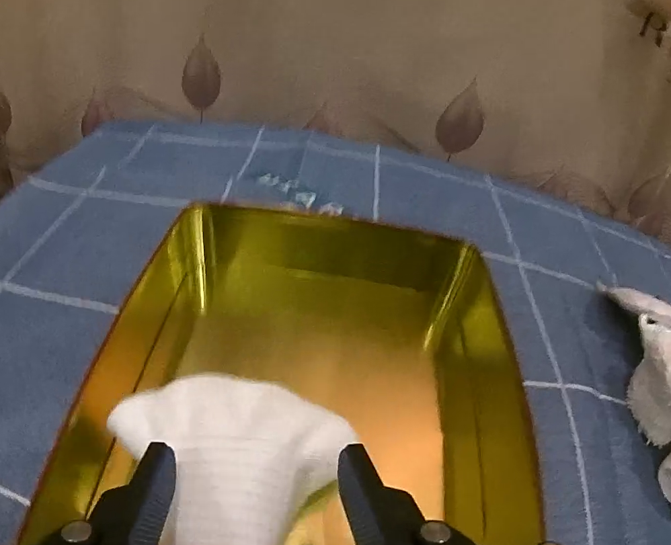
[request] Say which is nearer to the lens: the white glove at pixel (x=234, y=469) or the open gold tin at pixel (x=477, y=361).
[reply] Pretty sure it's the white glove.
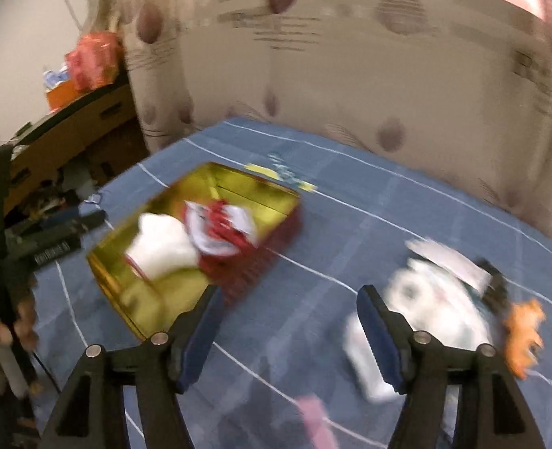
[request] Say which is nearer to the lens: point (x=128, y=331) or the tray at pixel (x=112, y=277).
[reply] Pretty sure it's point (x=128, y=331).
